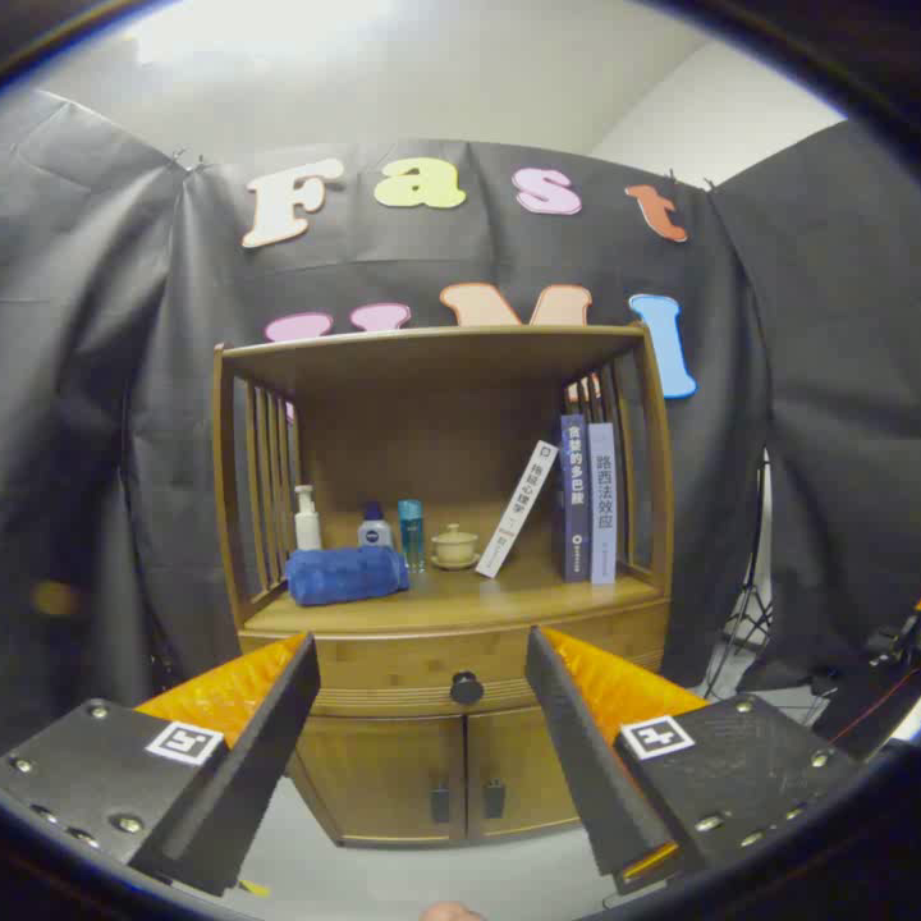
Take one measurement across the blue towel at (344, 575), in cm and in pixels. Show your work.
Physical size ≈ 17.2 cm
Edge pixels: (287, 579), (407, 571)
Size in pixels = sqrt((407 - 287)^2 + (579 - 571)^2) = 120 px
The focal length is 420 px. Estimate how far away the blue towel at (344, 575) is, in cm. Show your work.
Distance = focal length * physical size / size in pixels = 420 * 17.2 / 120 = 60.2 cm
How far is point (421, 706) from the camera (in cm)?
44.1
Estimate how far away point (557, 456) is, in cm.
63.4
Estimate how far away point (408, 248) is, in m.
0.820
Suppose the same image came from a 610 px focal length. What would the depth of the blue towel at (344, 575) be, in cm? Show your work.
Distance = focal length * physical size / size in pixels = 610 * 17.2 / 120 = 87.4 cm
